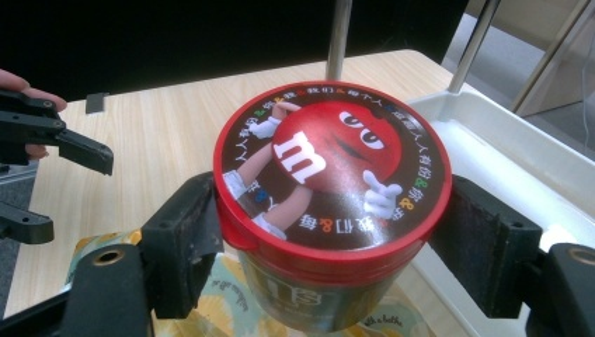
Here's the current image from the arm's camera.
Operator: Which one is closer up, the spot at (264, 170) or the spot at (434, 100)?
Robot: The spot at (264, 170) is the nearer one.
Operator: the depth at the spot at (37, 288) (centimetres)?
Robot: The depth is 23.9 cm.
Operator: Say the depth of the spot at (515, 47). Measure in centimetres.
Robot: 213.5 cm or so.
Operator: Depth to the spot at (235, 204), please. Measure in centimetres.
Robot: The depth is 7.6 cm.
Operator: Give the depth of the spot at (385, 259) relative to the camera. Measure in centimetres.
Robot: The camera is 7.0 cm from the spot at (385, 259).
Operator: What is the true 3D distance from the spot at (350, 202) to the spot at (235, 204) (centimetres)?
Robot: 2.9 cm or so.
